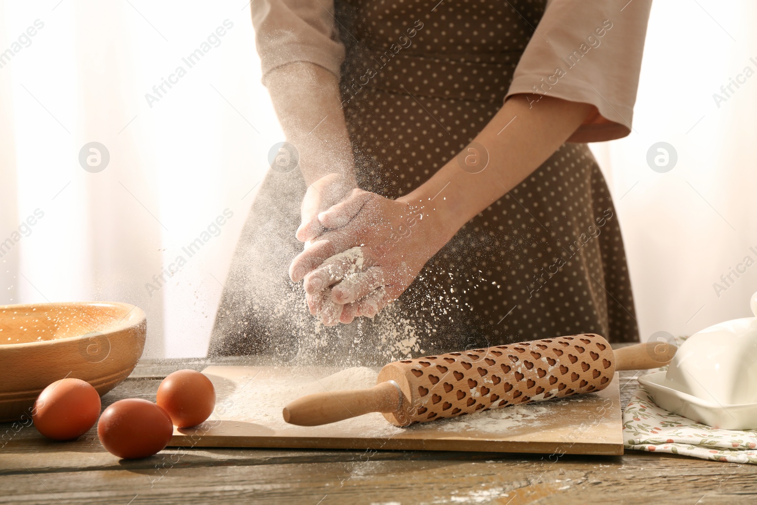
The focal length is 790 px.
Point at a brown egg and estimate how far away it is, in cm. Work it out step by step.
Pixel: (134, 429)
Endpoints: (97, 429), (172, 429)
Span in the image = 172 - 97 = 75 px
Physical span ~ 5.6 cm
Distance = focal length * physical span / span in the image = 790 * 5.6 / 75 = 59.0 cm
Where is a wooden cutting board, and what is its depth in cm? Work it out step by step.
Pixel: (377, 434)
Endpoints: (176, 430), (619, 430)
Span in the image = 619 - 176 = 443 px
Physical span ~ 35.1 cm
Distance = focal length * physical span / span in the image = 790 * 35.1 / 443 = 62.6 cm
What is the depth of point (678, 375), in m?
0.67
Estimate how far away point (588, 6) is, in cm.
90.3
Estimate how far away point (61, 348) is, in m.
0.64
